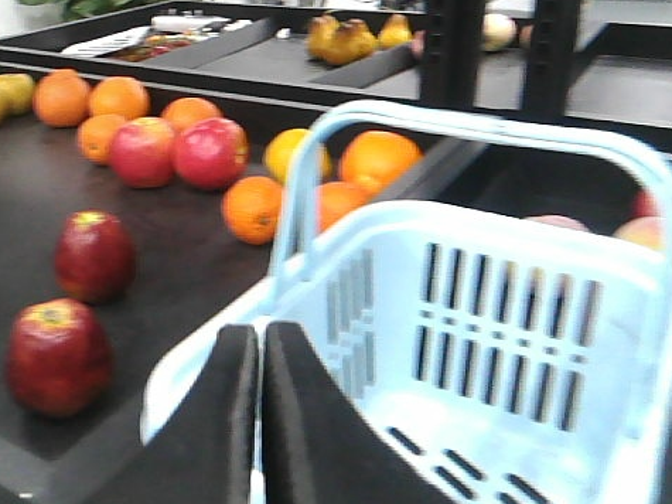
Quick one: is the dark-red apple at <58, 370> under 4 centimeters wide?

no

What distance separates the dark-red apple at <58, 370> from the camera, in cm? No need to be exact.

~49 centimeters

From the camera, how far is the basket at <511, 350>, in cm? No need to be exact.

~47 centimeters

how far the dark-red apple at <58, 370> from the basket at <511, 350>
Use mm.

~308 millimeters

